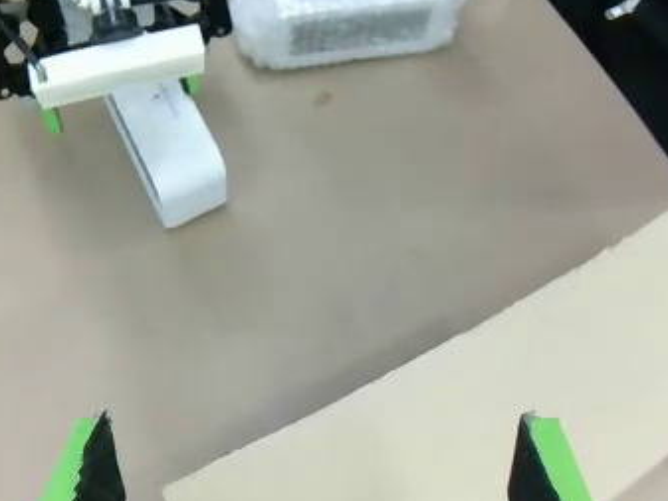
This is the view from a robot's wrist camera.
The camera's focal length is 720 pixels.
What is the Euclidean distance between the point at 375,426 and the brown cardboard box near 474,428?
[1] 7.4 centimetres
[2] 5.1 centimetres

[2]

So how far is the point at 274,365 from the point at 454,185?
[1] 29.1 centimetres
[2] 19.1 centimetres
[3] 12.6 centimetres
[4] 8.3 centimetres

[2]

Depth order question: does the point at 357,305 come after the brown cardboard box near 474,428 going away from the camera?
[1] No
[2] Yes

[2]

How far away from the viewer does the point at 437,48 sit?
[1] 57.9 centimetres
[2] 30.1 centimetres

[1]

